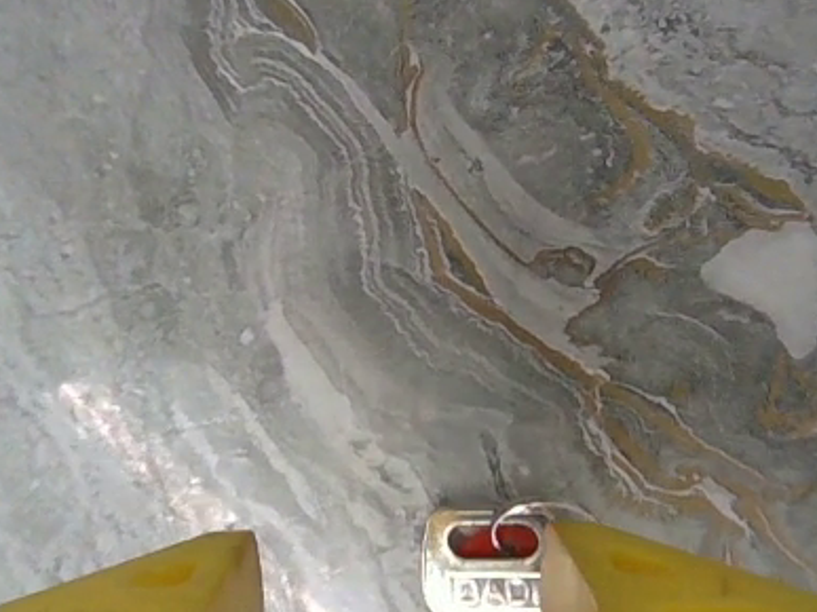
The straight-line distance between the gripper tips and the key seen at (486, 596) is 2 inches.
